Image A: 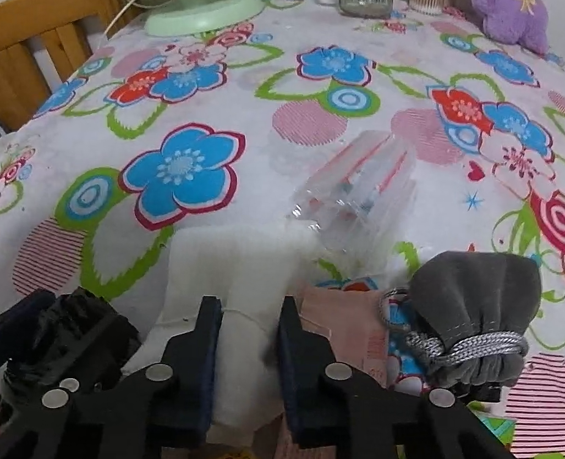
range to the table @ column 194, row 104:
254 mm
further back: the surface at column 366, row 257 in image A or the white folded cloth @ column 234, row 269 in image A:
the surface at column 366, row 257 in image A
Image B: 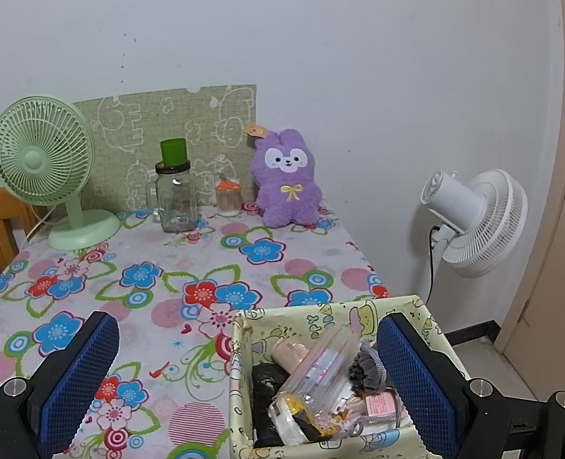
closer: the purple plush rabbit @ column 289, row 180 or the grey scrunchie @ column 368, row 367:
the grey scrunchie
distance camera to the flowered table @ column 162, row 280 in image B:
520 mm
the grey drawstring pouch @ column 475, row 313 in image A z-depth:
107 mm
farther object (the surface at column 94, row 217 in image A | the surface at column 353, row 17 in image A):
the surface at column 353, row 17 in image A
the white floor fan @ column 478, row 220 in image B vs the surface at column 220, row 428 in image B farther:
the white floor fan @ column 478, row 220 in image B
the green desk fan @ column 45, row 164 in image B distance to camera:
476 mm
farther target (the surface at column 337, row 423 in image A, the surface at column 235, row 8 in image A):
the surface at column 235, row 8 in image A
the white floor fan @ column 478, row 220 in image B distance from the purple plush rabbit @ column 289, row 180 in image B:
471 mm
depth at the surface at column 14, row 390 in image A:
91 mm
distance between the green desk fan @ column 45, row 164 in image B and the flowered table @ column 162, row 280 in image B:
293 mm
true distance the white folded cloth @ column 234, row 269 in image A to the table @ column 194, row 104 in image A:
179 mm
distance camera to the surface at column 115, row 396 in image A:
61 mm
